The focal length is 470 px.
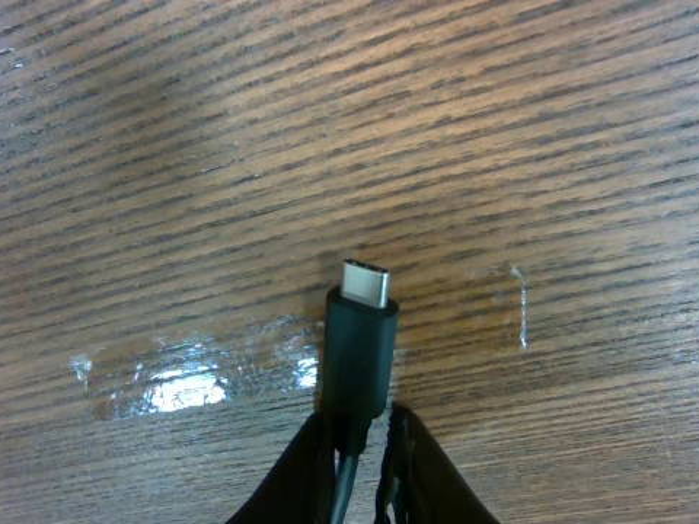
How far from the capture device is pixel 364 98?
7.2cm

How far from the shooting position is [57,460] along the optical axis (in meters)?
0.111

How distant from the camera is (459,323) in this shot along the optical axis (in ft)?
0.280

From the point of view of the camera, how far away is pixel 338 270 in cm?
8.4

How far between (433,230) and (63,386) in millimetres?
85

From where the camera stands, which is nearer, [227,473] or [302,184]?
[302,184]

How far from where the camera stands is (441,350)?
88 mm

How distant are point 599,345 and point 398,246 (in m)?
0.041

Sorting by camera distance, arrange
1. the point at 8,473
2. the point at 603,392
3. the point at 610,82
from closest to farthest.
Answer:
the point at 610,82 < the point at 603,392 < the point at 8,473

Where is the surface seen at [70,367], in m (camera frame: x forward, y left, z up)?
(0.100, 0.058, -0.022)

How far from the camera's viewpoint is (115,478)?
11.2cm

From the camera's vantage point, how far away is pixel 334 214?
3.14 inches

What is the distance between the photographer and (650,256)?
7.6 centimetres

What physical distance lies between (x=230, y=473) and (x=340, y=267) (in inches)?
2.29

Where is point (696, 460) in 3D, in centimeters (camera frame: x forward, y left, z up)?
(9.2, -7.0, -4.0)

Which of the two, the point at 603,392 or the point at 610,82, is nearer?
the point at 610,82
